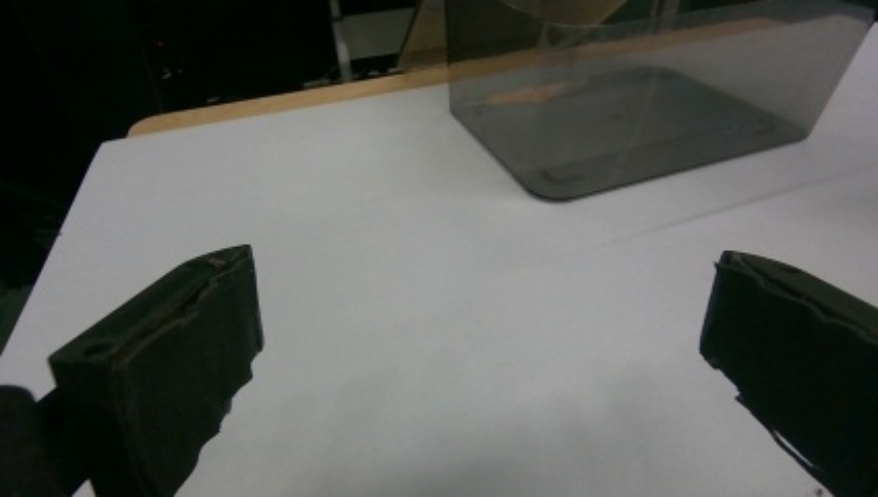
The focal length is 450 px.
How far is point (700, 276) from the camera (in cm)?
21.9
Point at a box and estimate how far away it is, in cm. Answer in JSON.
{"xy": [607, 98], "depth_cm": 23.2}
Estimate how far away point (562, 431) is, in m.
0.163
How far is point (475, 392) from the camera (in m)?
0.177
